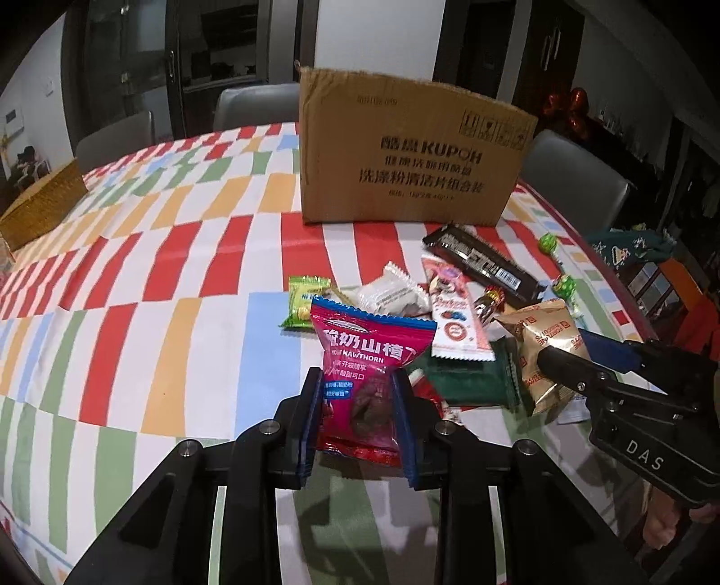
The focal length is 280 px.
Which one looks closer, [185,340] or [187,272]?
[185,340]

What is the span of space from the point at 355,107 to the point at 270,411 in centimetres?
22.7

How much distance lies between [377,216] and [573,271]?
0.265 meters

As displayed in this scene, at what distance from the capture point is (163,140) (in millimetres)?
1115

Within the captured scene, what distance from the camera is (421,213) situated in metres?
0.275

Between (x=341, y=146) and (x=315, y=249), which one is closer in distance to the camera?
(x=341, y=146)

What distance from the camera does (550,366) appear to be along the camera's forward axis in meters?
0.129

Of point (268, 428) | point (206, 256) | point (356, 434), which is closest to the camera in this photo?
point (268, 428)

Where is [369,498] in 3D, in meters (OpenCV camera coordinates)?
(0.007, 0.102, 0.122)

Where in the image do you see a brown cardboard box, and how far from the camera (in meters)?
[414,153], 0.218 meters

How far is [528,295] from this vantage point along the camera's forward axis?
0.215 meters

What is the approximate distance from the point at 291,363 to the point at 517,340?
0.148m

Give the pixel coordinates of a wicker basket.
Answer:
[41,203]

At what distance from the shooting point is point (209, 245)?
0.781ft

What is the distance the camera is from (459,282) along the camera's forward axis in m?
0.208

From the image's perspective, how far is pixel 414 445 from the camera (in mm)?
70

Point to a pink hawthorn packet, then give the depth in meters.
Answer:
(367,356), 0.109 meters

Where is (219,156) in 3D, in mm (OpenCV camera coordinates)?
(-245, -267, 399)

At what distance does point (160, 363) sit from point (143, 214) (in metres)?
0.250

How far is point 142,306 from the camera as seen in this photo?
0.604 ft
